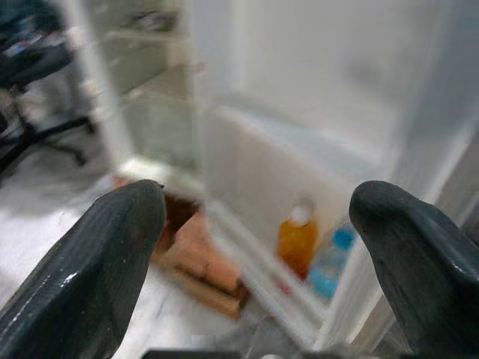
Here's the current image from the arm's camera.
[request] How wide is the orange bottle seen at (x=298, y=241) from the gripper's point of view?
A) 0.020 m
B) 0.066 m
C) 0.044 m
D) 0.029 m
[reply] B
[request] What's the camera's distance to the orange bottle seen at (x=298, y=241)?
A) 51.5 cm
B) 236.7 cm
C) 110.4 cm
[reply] A
